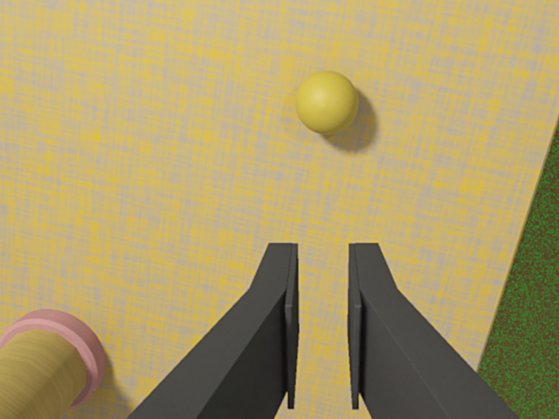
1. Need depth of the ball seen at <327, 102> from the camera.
40.6 centimeters
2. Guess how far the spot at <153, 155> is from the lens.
48.7 centimeters
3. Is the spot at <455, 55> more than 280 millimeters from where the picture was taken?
Yes
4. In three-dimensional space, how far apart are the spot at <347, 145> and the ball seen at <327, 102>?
5.8 centimeters
